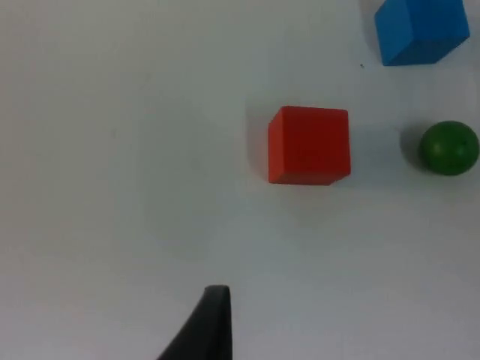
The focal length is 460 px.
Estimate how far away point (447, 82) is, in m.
0.413
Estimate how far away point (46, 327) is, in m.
0.316
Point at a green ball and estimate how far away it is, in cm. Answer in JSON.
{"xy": [448, 146], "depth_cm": 35.1}
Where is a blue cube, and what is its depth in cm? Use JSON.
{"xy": [418, 31], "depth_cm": 36.1}
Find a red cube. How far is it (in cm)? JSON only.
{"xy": [309, 142], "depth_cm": 32.6}
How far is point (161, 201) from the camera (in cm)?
34.8
